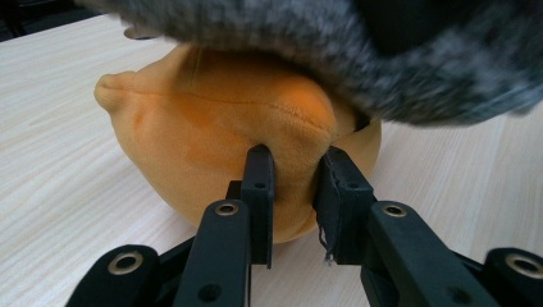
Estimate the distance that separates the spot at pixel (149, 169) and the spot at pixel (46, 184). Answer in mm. That's roughly 134mm.
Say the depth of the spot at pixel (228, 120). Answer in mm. The camera is 97mm from the spot at pixel (228, 120).
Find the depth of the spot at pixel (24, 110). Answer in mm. It's about 244mm away.
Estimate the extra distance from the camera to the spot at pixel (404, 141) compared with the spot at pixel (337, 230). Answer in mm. Looks like 173mm.
